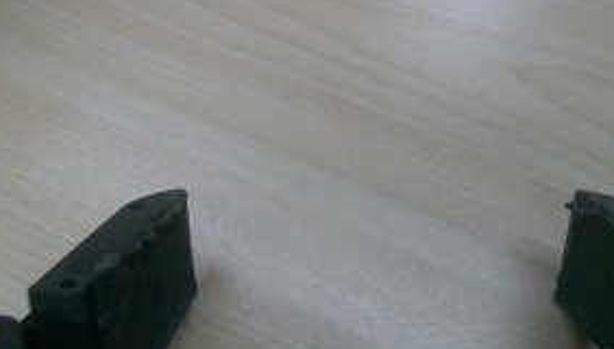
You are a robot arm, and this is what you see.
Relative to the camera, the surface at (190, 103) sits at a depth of 0.13 m.
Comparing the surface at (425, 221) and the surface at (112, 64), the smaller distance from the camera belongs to the surface at (425, 221).
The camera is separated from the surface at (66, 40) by 0.14 m.
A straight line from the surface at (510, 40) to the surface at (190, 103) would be 0.09 m long.
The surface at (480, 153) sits 0.12 m from the camera.
